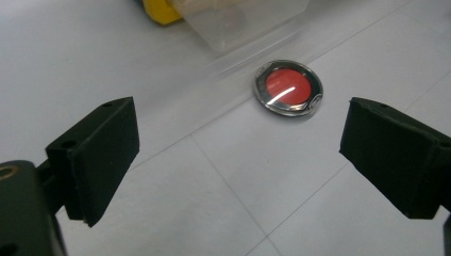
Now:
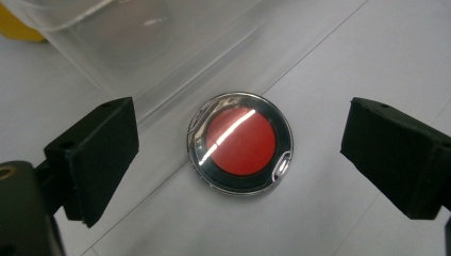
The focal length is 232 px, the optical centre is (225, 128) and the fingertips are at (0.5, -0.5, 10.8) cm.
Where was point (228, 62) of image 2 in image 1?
[279, 48]
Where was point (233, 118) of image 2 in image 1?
[284, 74]
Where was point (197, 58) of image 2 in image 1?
[259, 43]
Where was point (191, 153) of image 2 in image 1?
[256, 88]
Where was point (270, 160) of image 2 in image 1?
[307, 98]
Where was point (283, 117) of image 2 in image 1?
[317, 77]
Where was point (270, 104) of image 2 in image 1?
[309, 70]
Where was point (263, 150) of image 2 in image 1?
[302, 93]
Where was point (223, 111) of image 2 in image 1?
[278, 70]
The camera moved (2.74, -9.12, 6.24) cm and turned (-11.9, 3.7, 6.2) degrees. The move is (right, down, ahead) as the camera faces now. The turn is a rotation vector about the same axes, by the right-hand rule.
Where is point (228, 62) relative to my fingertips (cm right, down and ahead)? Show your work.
Same point in image 1: (279, 48)
Lens distortion: small
Corrected for the turn = (279, 48) rotated by (11.9, -3.7, -6.2) degrees = (256, -15)
Shift in y = -15 − 62 = -77 px
Pixels from centre = -15 − 128 = -143 px
Depth = (focal length × move down − pixels from centre × move ahead) ÷ shift = (232 × (-9.12) − (-143) × 6.24) ÷ (-77) = (-2115.84 − (-892.32)) ÷ (-77) = -1223.52 ÷ (-77) = 15.9 cm
Right of the camera = (x − centre x) × depth ÷ focal length = (228 − 225) × 15.9 ÷ 232 = 0.2 cm
Down from the camera = (y − centre y) × depth ÷ focal length = (62 − 128) × 15.9 ÷ 232 = -4.5 cm
Offset = (right, down, depth) − fingertips = (0.2, -4.5, 15.9) − (0.5, -0.5, 10.8) = (-0.3, -4.0, 5.1) cm
If I closed now, would that point be between the fingertips? no
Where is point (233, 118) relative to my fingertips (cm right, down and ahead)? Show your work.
Same point in image 1: (284, 74)
Lens distortion: small
Corrected for the turn = (284, 74) rotated by (11.9, -3.7, -6.2) degrees = (263, 15)
Shift in y = 15 − 118 = -103 px
Pixels from centre = 15 − 128 = -113 px
Depth = (focal length × move down − pixels from centre × move ahead) ÷ shift = (232 × (-9.12) − (-113) × 6.24) ÷ (-103) = (-2115.84 − (-705.12)) ÷ (-103) = -1410.72 ÷ (-103) = 13.7 cm
Right of the camera = (x − centre x) × depth ÷ focal length = (233 − 225) × 13.7 ÷ 232 = 0.5 cm
Down from the camera = (y − centre y) × depth ÷ focal length = (118 − 128) × 13.7 ÷ 232 = -0.6 cm
Offset = (right, down, depth) − fingertips = (0.5, -0.6, 13.7) − (0.5, -0.5, 10.8) = (0.0, -0.1, 2.9) cm
If I closed now, would that point be between the fingertips? no
